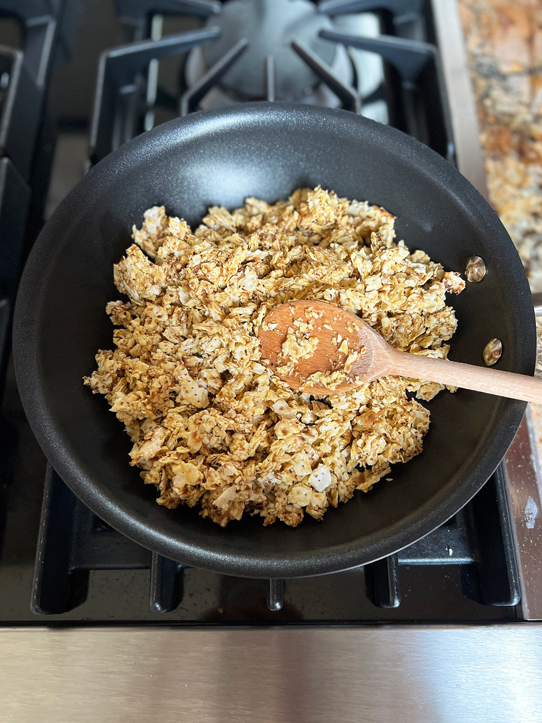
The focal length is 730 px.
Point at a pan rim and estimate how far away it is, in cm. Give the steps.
Pixel: (212, 554)
Edges: (49, 221), (446, 518)
Size in pixels = √((446 - 49)² + (518 - 221)²) = 496 px
Actual size ≈ 28.7 cm
Distance from the camera = focal length · actual size / size in pixels = 730 · 28.7 / 496 = 42.2 cm
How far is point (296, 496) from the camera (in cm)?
46.2
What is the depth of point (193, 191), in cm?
52.4
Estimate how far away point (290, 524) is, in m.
0.460
